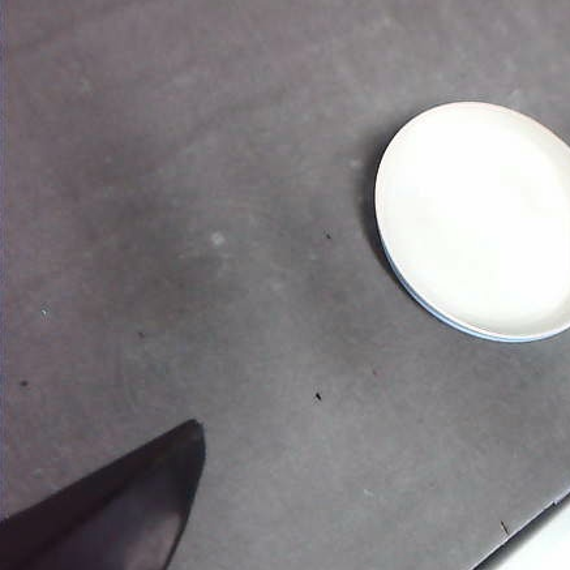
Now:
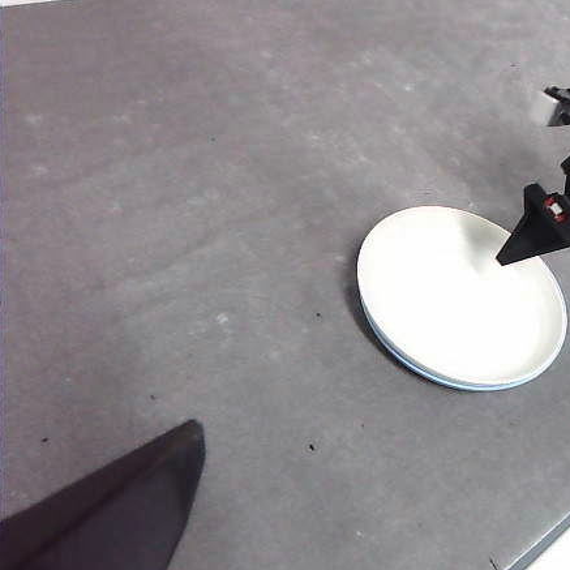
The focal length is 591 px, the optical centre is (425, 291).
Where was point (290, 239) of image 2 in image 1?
[296, 135]
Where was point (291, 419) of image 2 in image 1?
[296, 364]
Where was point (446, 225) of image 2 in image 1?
[485, 124]
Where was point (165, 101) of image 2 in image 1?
out of view
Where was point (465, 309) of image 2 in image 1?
[497, 236]
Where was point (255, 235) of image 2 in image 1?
[254, 129]
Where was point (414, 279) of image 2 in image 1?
[441, 196]
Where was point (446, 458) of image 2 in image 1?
[463, 411]
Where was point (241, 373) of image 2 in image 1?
[241, 308]
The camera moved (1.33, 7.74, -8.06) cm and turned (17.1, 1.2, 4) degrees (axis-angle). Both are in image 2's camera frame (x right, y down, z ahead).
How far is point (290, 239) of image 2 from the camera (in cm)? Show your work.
Match in image 1: (296, 135)
Lens distortion: small
With the camera's turn undone = (296, 135) rotated by (-17.1, -1.2, -4) degrees = (283, 324)
Parallax in y = 324 − 239 = 85 px
Pixels from centre = 324 − 291 = 33 px
Depth = (focal length × move down − pixels from centre × move ahead) / parallax = (591 × 7.74 − 33 × (-8.06)) / 85 = (4574.34 − (-265.98)) / 85 = 4840.32 / 85 = 56.9 cm
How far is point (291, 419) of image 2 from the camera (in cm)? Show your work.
Match in image 1: (296, 364)
Lens distortion: small
With the camera's turn undone = (296, 364) rotated by (-17.1, -1.2, -4) degrees = (283, 567)
Parallax in y = 567 − 419 = 148 px
Pixels from centre = 567 − 291 = 276 px
Depth = (focal length × move down − pixels from centre × move ahead) / parallax = (591 × 7.74 − 276 × (-8.06)) / 148 = (4574.34 − (-2224.56)) / 148 = 6798.9 / 148 = 45.9 cm
